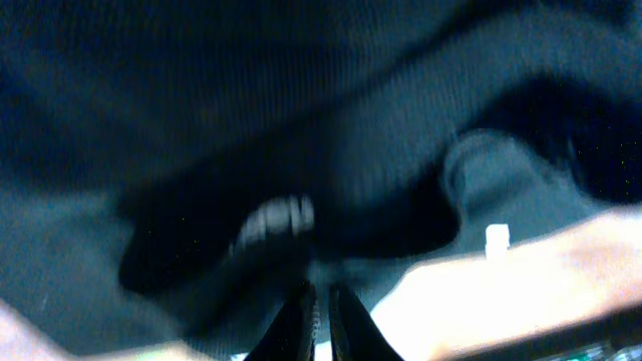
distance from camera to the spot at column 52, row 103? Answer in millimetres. ~75 mm
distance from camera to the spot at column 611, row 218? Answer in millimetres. ~168 mm
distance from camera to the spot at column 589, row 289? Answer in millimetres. ~226 mm
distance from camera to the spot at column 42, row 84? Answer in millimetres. ~73 mm
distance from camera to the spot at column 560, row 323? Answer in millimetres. ~260 mm
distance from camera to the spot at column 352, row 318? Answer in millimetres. ~68 mm
